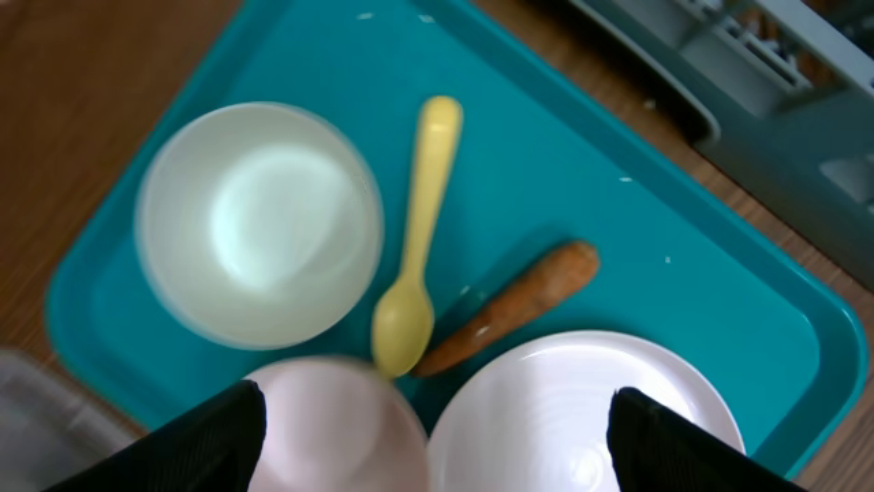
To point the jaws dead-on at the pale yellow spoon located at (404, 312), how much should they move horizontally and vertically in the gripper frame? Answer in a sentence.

The alignment correction needed for the pale yellow spoon located at (404, 312) in gripper coordinates is 0.019 m left and 0.072 m down.

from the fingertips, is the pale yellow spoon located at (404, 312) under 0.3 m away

Yes.

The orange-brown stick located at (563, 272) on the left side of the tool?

No.

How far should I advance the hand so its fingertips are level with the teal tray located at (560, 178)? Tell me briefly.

Estimated 0.183 m.

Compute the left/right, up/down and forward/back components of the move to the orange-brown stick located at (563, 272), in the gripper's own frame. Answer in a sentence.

It's 0.068 m right, 0.045 m down and 0.138 m forward in the gripper's frame.

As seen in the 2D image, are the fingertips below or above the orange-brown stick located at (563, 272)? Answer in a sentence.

The fingertips appear below the orange-brown stick located at (563, 272) in the 2D image.

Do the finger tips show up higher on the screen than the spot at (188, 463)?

Yes.

